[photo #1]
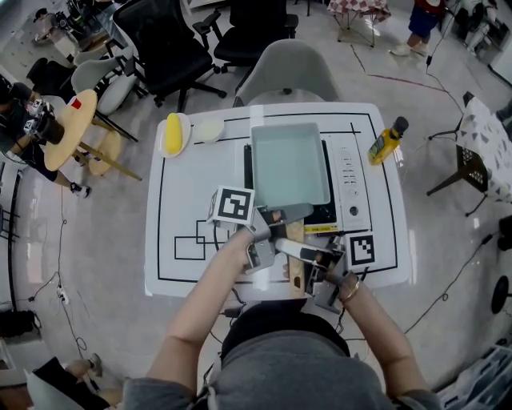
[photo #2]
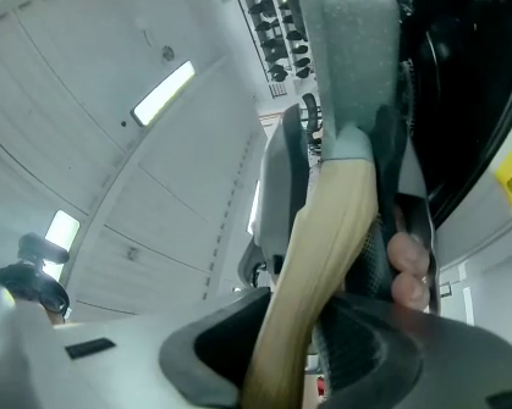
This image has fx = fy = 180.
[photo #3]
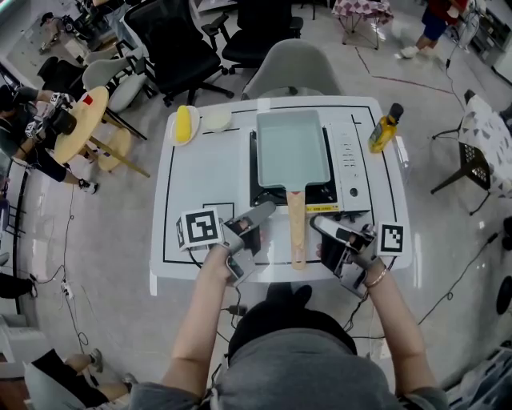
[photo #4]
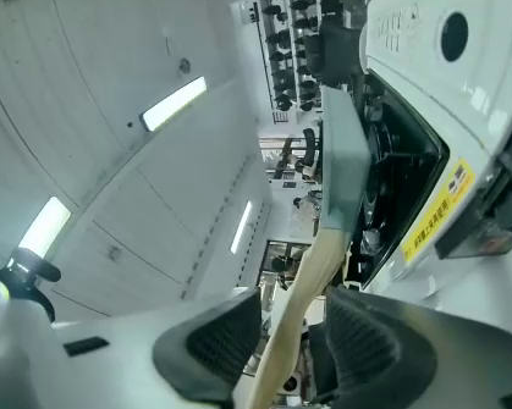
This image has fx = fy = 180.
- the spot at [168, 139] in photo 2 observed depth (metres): 2.19
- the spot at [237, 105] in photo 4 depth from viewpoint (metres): 3.62
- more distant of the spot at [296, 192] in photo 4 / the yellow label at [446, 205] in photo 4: spot at [296, 192] in photo 4
